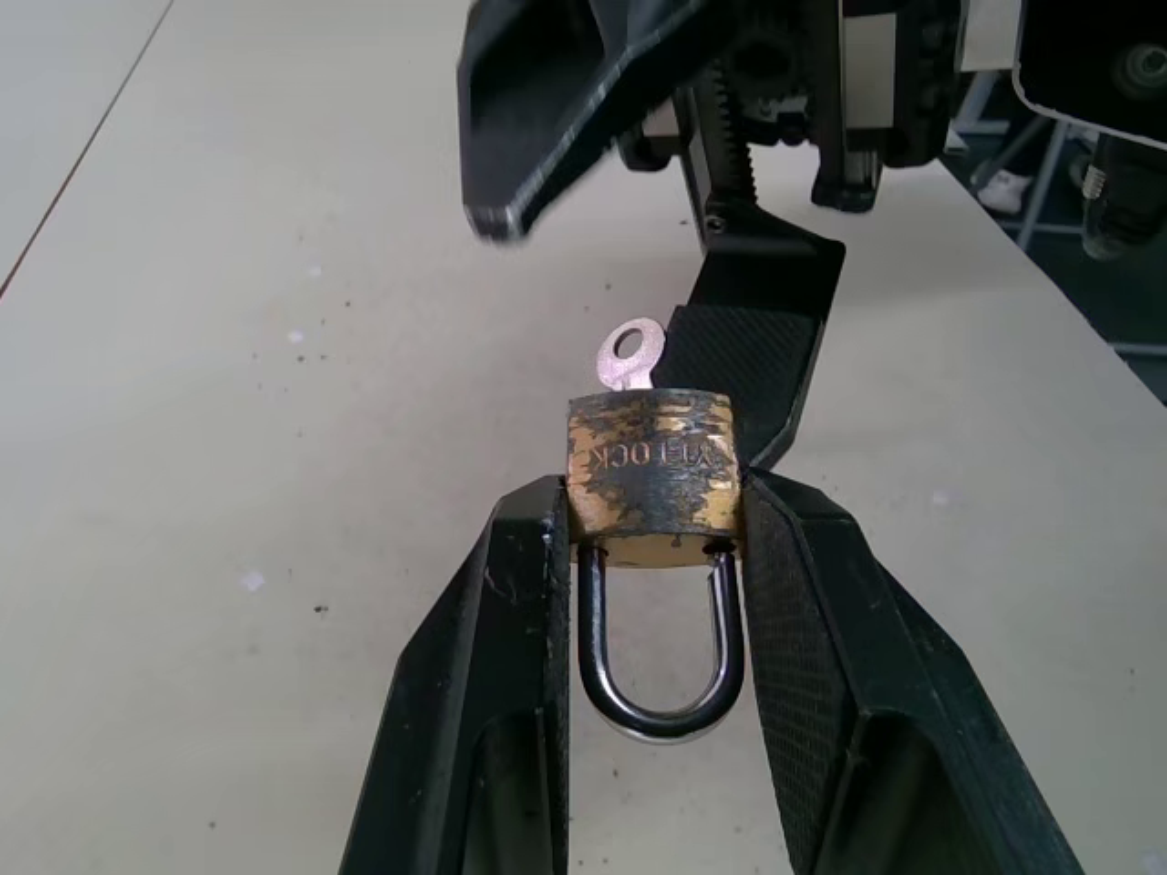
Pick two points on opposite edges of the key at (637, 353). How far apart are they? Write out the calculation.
True size ≈ 1.0 cm
Edge pixels: (597, 353), (660, 353)
Apparent size = 660 − 597 = 63 px
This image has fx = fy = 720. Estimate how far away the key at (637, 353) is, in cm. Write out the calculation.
Distance = focal length × true size / apparent size = 720 × 1.0 / 63 = 11.4 cm
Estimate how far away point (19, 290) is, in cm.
23.9
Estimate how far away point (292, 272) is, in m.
0.25
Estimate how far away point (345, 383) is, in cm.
21.9
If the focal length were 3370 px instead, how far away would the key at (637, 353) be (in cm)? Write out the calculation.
Distance = focal length × true size / apparent size = 3370 × 1.0 / 63 = 53.5 cm
